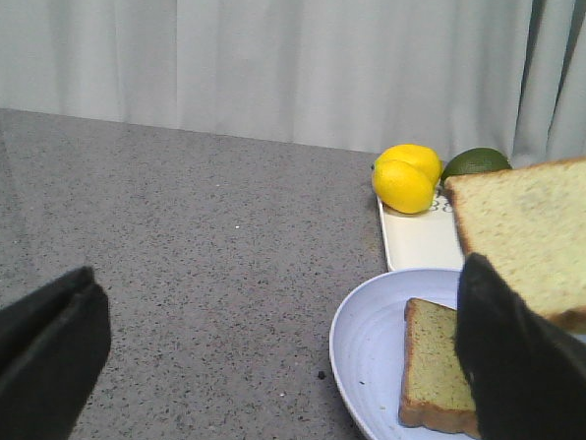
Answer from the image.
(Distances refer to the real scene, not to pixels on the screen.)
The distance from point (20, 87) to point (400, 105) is 59 centimeters.
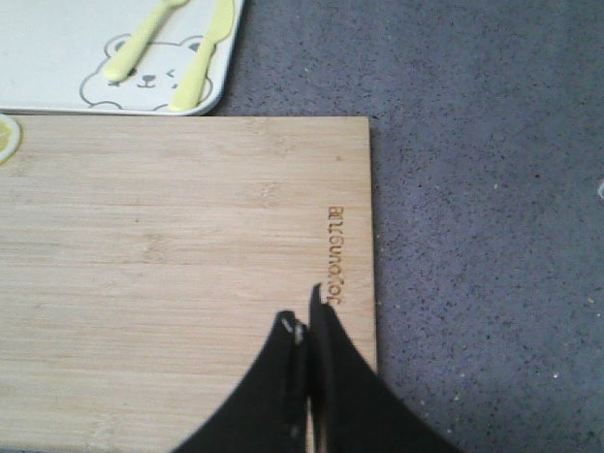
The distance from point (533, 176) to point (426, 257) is 11 centimeters.
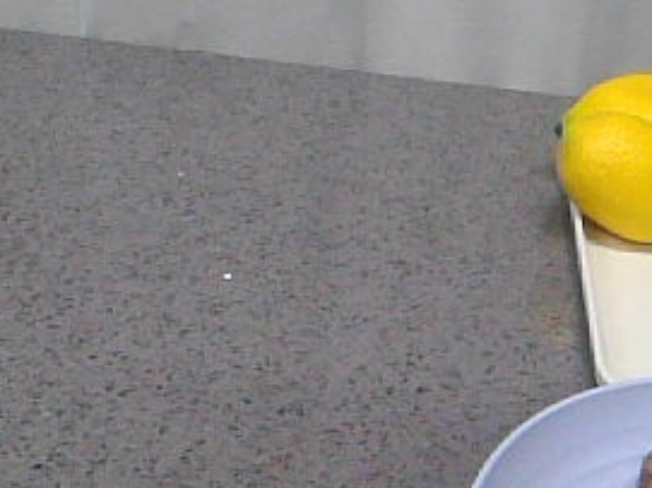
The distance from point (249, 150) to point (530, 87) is 22 centimeters.
